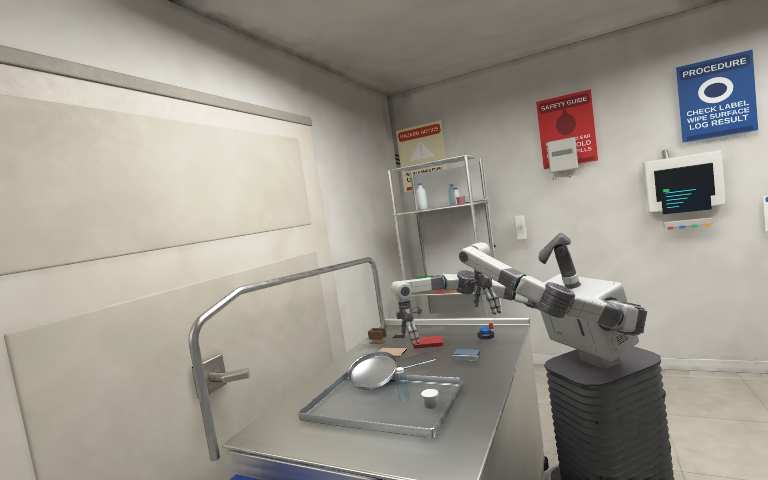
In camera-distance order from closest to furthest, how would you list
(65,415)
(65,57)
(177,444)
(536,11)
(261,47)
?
(65,415)
(65,57)
(177,444)
(261,47)
(536,11)

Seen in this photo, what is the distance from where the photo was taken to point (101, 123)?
4.911 feet

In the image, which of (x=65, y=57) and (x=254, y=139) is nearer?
(x=65, y=57)

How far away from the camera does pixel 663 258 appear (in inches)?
126.59

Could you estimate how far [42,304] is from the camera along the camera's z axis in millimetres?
1288

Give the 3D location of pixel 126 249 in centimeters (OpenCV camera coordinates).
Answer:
(-99.0, 3.7, 153.4)

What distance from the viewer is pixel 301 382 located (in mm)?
2361

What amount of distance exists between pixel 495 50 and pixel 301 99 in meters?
1.63

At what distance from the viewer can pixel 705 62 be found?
291.0cm

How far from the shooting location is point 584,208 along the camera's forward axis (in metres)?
3.41

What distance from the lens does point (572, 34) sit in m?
3.11

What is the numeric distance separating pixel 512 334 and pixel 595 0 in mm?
2200

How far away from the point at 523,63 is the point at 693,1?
1180 millimetres

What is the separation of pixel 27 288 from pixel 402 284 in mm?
1364

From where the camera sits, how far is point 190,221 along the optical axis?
5.894 feet

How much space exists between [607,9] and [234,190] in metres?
2.74

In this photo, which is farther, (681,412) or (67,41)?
(681,412)

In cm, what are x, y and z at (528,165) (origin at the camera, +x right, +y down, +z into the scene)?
(129.0, -66.5, 356.2)

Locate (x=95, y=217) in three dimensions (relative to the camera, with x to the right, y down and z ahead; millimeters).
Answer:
(-1047, -82, 1447)

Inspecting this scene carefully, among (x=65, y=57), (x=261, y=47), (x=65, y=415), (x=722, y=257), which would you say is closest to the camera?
(x=65, y=415)

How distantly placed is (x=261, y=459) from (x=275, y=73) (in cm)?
217.0

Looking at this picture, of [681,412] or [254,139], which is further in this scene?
[681,412]

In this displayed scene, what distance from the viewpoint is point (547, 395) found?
317.3 cm
